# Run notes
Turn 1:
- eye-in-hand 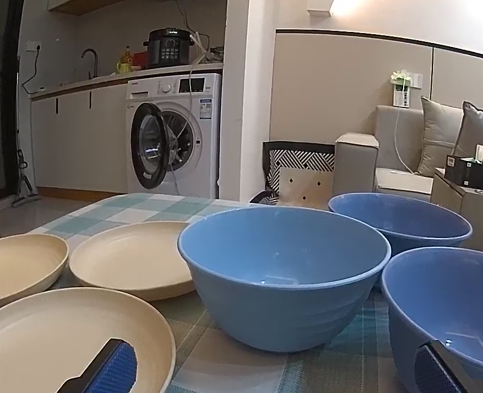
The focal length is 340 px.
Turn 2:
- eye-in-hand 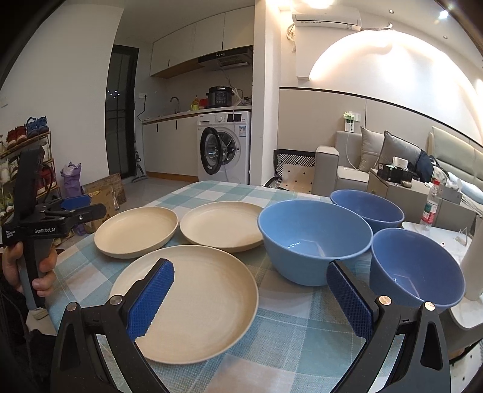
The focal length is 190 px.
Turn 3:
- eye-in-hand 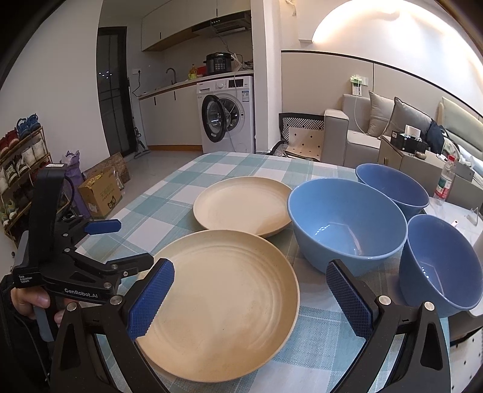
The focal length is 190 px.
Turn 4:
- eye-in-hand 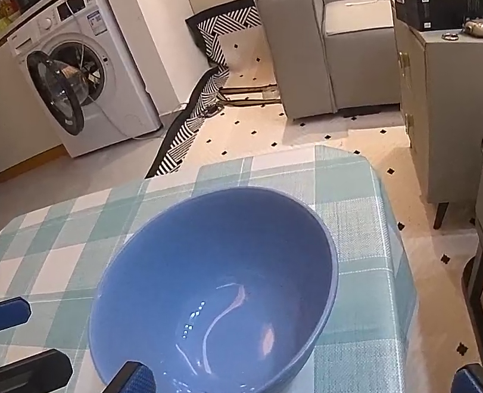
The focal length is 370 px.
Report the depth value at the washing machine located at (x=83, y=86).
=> 71.1 inches
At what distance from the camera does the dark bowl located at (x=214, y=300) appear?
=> 12.1 inches
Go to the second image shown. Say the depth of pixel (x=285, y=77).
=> 83.8 inches
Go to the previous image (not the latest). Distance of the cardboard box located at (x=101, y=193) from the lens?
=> 48.0 inches
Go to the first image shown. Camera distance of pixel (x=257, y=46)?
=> 80.9 inches
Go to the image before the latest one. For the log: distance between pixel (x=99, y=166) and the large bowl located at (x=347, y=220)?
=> 84.2 inches
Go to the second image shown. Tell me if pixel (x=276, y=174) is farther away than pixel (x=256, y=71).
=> Yes
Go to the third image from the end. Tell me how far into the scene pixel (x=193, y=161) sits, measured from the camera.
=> 96.5 inches
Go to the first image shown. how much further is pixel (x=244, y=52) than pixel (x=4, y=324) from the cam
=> 63.7 inches
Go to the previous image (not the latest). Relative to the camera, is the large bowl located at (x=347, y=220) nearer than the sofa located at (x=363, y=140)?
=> Yes
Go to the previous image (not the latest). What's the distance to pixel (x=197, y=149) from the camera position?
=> 95.6 inches
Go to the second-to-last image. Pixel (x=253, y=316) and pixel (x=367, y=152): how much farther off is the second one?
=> 40.0 inches
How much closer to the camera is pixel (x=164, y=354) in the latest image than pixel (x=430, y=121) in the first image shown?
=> 64.2 inches
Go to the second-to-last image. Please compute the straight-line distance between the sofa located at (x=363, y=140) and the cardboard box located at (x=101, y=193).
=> 91.9 inches
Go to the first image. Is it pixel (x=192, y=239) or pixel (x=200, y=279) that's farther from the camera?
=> Pixel (x=192, y=239)
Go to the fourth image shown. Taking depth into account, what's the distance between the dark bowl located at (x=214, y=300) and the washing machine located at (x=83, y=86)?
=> 73.5 inches
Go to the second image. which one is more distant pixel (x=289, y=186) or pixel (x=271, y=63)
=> Pixel (x=289, y=186)
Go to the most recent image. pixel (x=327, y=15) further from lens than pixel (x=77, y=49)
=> No
